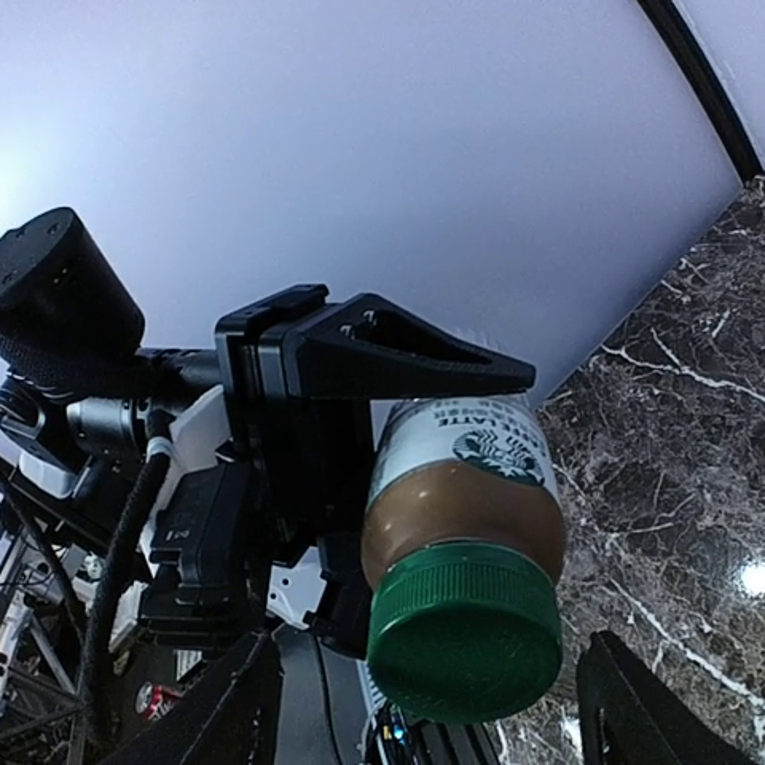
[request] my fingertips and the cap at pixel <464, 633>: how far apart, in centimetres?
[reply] The gap is 0.8cm.
